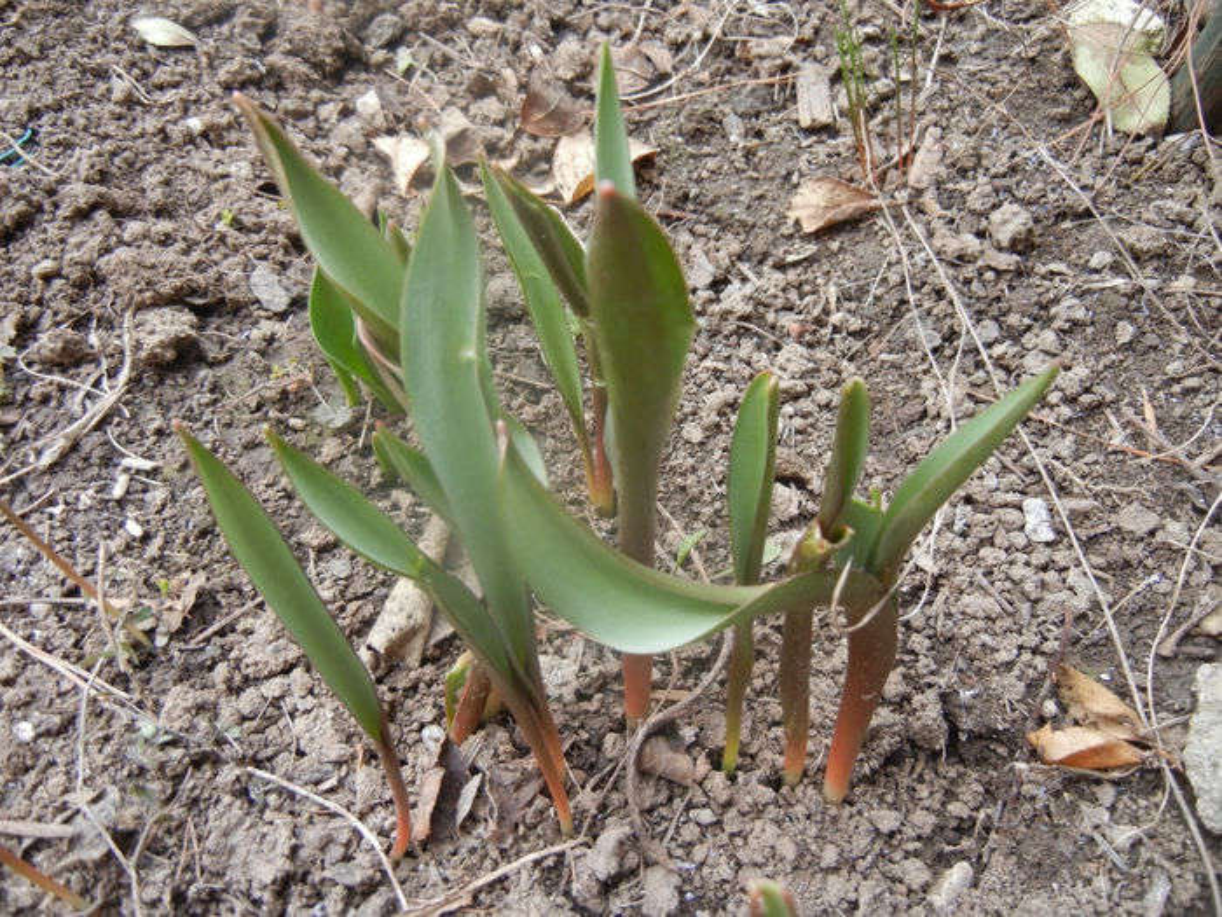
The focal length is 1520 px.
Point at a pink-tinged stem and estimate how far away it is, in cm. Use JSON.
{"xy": [861, 696], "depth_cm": 35.3}
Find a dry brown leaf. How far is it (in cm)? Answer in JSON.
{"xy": [1083, 748], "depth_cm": 38.5}
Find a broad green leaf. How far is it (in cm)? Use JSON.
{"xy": [459, 400], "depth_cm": 31.4}
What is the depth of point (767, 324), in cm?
50.4
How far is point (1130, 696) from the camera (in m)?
0.400
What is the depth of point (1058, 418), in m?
0.464
